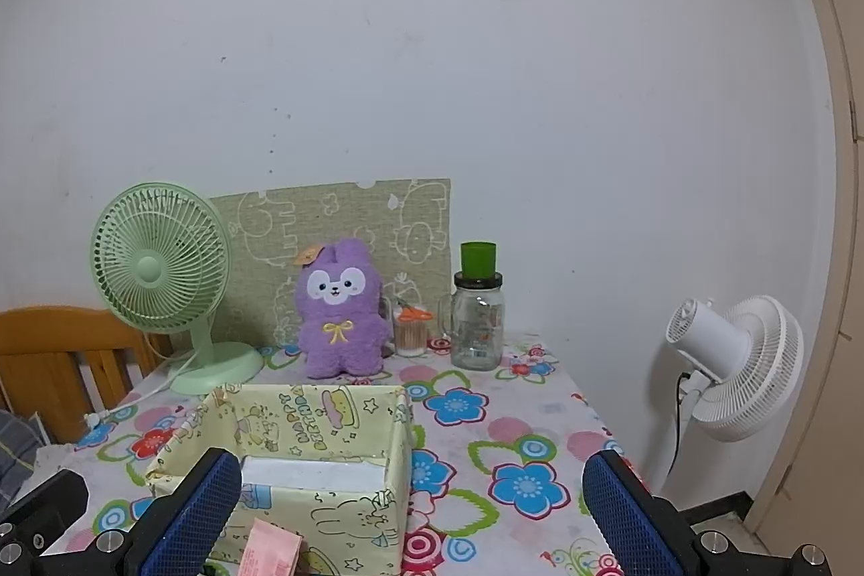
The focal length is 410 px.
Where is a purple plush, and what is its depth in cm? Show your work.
Location: (338, 291)
Edge pixels: (299, 312), (379, 305)
Apparent span = √((379 - 299)² + (312 - 305)²) = 80 px
Real span ≈ 12.5 cm
Depth = focal length × real span / apparent span = 410 × 12.5 / 80 = 64.1 cm
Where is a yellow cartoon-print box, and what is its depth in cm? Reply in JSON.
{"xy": [322, 455], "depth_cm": 41.0}
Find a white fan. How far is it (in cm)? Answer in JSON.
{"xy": [747, 351], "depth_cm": 56.0}
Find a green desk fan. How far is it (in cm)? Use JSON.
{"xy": [159, 243], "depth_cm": 45.6}
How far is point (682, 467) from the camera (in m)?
0.916
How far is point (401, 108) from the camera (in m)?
0.612
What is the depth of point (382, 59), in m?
0.577
